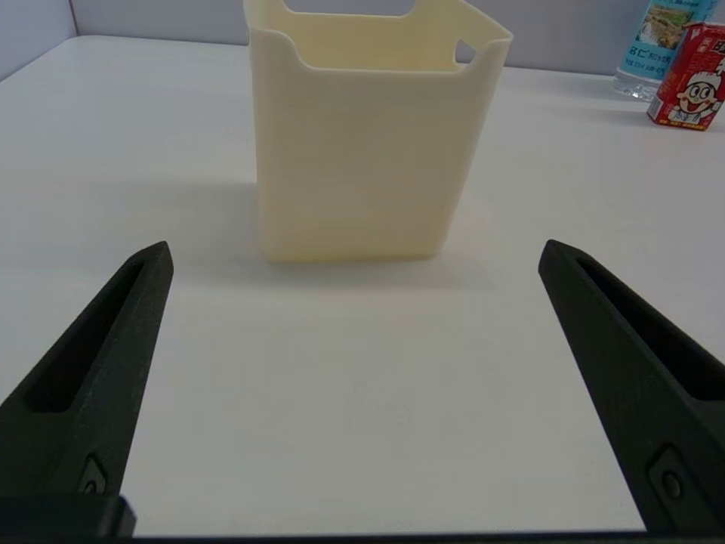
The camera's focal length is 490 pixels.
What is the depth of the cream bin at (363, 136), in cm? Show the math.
True size ≈ 10.7 cm
Edges: (254, 131), (480, 131)
Apparent size = 480 − 254 = 226 px
Distance = focal length × true size / apparent size = 490 × 10.7 / 226 = 23.2 cm
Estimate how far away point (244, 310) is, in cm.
24.8
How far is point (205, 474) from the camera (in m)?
0.182
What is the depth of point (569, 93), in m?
0.532
